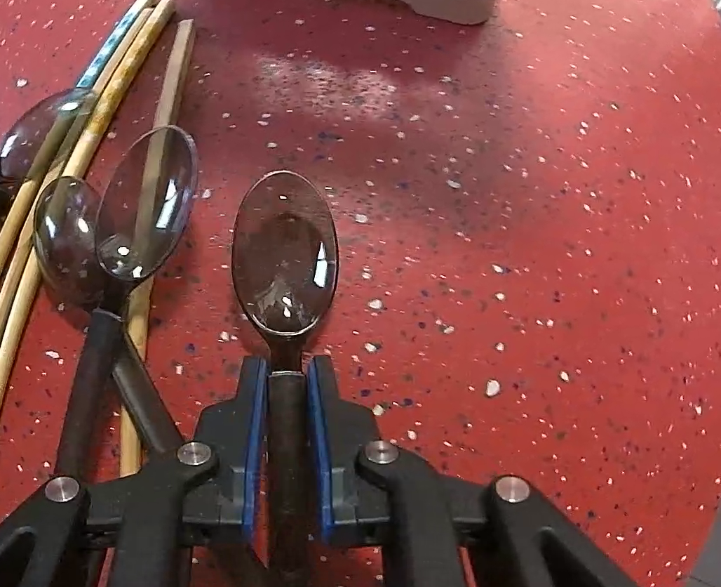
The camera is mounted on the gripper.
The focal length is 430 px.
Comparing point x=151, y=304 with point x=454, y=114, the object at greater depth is point x=454, y=114.
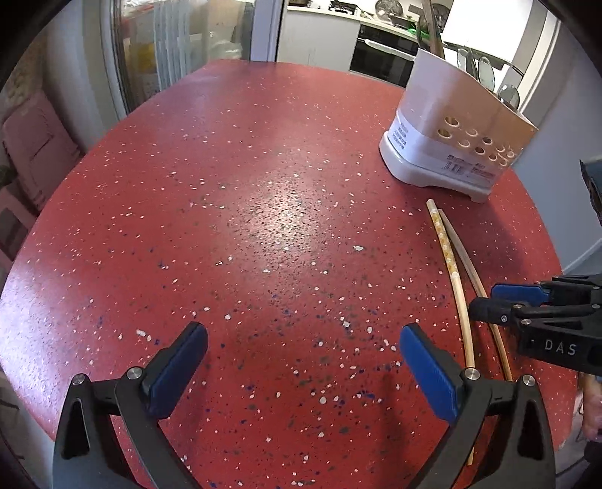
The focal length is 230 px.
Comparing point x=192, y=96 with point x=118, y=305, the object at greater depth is point x=192, y=96.
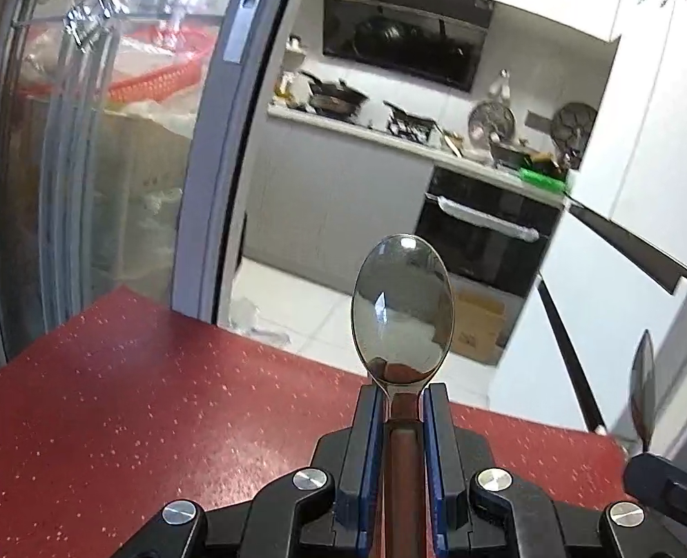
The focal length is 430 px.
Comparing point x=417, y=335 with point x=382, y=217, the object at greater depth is point x=382, y=217.
